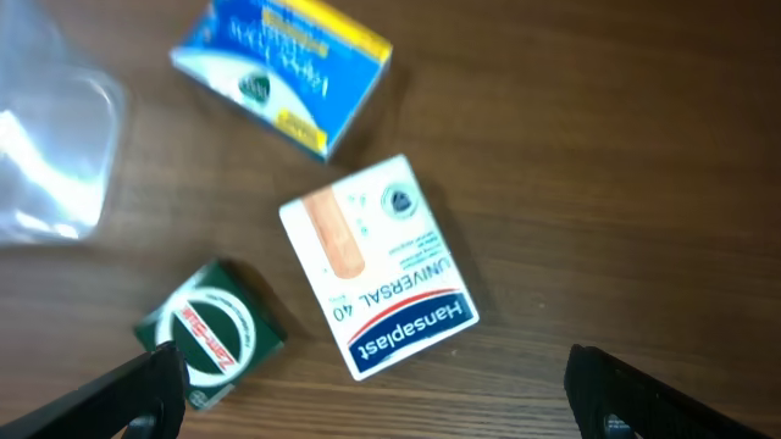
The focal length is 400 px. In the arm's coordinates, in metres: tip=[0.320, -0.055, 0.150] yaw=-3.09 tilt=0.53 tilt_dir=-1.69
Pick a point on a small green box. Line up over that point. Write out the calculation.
Small green box: pixel (210, 335)
Spot straight below the gripper: (363, 300)
Gap right in the picture ≈ -0.088 m
Gap up in the picture ≈ -0.022 m
Picture right, in the arm's axes = (cos(yaw), sin(yaw)) = (cos(-3.09), sin(-3.09)) = (-0.999, -0.052)
Picture up, in the arm's axes = (-sin(yaw), cos(yaw)) = (0.052, -0.999)
Move = gap right * picture right + gap up * picture up = -0.088 * (-0.999, -0.052) + (-0.022) * (0.052, -0.999) = (0.087, 0.027) m
Target = tip + move = (0.320, -0.055) + (0.087, 0.027) = (0.407, -0.028) m
Distance to move = sqrt(0.087^2 + 0.027^2) = 0.091 m
Lined up already (within 0.02 m)? 0.091 >= 0.02, so no
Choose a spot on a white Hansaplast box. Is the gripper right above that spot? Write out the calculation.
White Hansaplast box: pixel (380, 268)
Spot straight below the gripper: (363, 300)
Gap right in the picture ≈ 0.009 m
Gap up in the picture ≈ 0.018 m
Picture right, in the arm's axes = (cos(yaw), sin(yaw)) = (cos(-3.09), sin(-3.09)) = (-0.999, -0.052)
Picture up, in the arm's axes = (-sin(yaw), cos(yaw)) = (0.052, -0.999)
Move = gap right * picture right + gap up * picture up = 0.009 * (-0.999, -0.052) + 0.018 * (0.052, -0.999) = (-0.008, -0.018) m
Target = tip + move = (0.320, -0.055) + (-0.008, -0.018) = (0.312, -0.073) m
Distance to move = sqrt((-0.008)^2 + (-0.018)^2) = 0.01970 m
Lined up (within 0.02 m)? 0.01970 < 0.02, so yes
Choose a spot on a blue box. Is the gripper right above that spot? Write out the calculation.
Blue box: pixel (283, 64)
Spot straight below the gripper: (363, 300)
Gap right in the picture ≈ -0.052 m
Gap up in the picture ≈ 0.143 m
Picture right, in the arm's axes = (cos(yaw), sin(yaw)) = (cos(-3.09), sin(-3.09)) = (-0.999, -0.052)
Picture up, in the arm's axes = (-sin(yaw), cos(yaw)) = (0.052, -0.999)
Move = gap right * picture right + gap up * picture up = -0.052 * (-0.999, -0.052) + 0.143 * (0.052, -0.999) = (0.059, -0.140) m
Target = tip + move = (0.320, -0.055) + (0.059, -0.140) = (0.379, -0.195) m
Distance to move = sqrt(0.059^2 + (-0.140)^2) = 0.152 m
Lined up (within 0.02 m)? 0.152 >= 0.02, so no
